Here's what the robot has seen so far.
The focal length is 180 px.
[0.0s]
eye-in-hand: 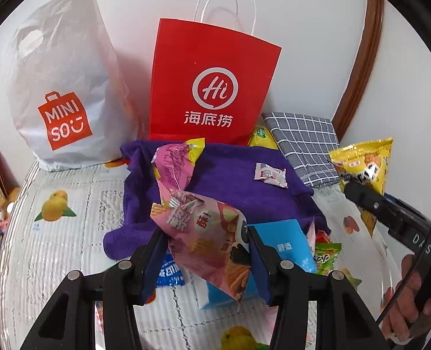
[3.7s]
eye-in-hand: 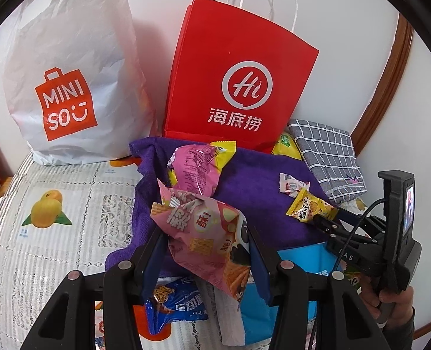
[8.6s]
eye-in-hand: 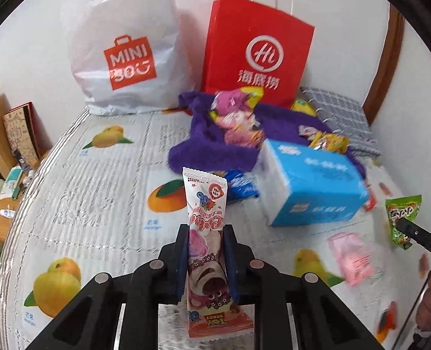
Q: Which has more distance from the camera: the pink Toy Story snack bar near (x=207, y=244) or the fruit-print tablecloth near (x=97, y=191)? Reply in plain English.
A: The fruit-print tablecloth is farther.
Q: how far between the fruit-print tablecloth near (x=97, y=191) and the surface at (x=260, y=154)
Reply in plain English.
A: About 20.6 cm, straight-line.
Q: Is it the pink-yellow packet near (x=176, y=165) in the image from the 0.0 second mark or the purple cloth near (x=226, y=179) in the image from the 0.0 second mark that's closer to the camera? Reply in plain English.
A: It's the pink-yellow packet.
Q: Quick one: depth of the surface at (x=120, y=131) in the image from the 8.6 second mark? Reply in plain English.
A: Around 27.5 cm.
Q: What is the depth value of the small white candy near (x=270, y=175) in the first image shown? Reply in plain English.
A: Approximately 36.7 cm.
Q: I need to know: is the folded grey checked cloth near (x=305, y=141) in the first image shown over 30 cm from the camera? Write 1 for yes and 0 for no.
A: 1
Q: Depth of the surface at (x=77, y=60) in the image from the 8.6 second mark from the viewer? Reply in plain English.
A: 21.9 cm from the camera.
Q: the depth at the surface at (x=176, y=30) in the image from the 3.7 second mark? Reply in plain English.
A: Somewhere near 24.6 cm.
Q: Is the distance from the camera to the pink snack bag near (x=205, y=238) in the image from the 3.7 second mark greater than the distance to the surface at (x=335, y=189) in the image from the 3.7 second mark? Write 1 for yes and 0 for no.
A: 0
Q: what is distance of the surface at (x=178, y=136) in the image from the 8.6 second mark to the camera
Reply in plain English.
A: The camera is 28.5 cm from the surface at (x=178, y=136) in the image from the 8.6 second mark.
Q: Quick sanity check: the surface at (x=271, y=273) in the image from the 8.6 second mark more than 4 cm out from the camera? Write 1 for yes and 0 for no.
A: 1
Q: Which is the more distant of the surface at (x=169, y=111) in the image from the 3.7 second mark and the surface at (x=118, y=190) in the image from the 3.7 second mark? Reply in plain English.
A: The surface at (x=169, y=111) in the image from the 3.7 second mark is more distant.
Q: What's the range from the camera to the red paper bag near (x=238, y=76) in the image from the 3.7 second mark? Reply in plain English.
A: Approximately 24.3 cm.
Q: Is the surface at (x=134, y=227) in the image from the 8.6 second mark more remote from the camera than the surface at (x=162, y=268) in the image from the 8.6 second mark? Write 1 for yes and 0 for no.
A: 1
